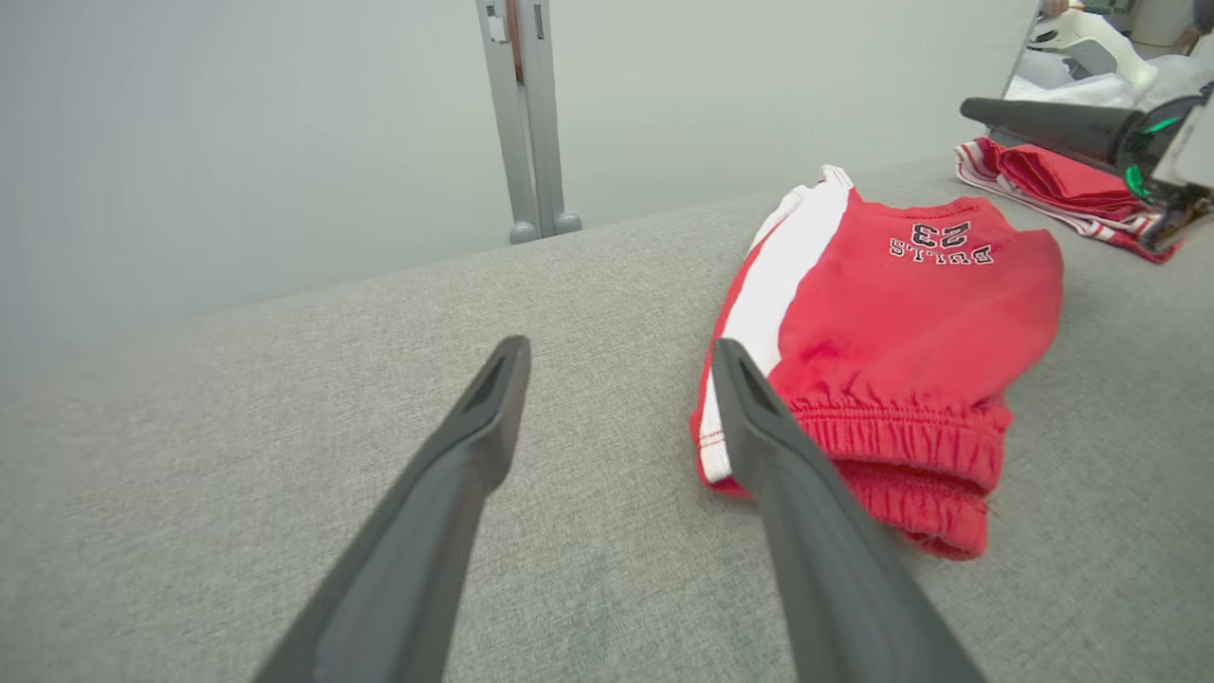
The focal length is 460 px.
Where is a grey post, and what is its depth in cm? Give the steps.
Pixel: (525, 115)
Opposite edges: (495, 122), (557, 113)
Size in the image = √((557 - 495)² + (122 - 113)²) = 63 px
Real size ≈ 7.9 cm
Distance = focal length × real size / size in the image = 460 × 7.9 / 63 = 57.7 cm
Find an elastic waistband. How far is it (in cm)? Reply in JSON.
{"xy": [901, 456], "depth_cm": 14.1}
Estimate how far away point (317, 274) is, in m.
0.598
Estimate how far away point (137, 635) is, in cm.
15.2
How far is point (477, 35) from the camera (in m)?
0.515
